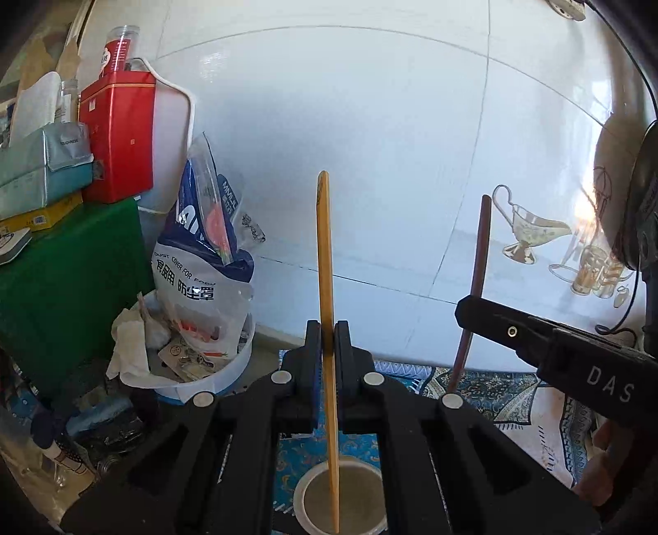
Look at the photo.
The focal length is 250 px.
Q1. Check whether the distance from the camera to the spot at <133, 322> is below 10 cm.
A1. No.

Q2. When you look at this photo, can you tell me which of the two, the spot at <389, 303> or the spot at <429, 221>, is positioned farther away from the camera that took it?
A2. Comparing the spot at <389, 303> with the spot at <429, 221>, the object at greater depth is the spot at <389, 303>.

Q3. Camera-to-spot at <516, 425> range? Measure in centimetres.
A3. The depth of the spot at <516, 425> is 27.9 cm.

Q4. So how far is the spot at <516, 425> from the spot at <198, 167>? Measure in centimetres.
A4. From the spot at <516, 425> to the spot at <198, 167> it is 57.4 cm.

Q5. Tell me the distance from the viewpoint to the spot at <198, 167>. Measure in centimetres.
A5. The range from the camera to the spot at <198, 167> is 18.3 cm.

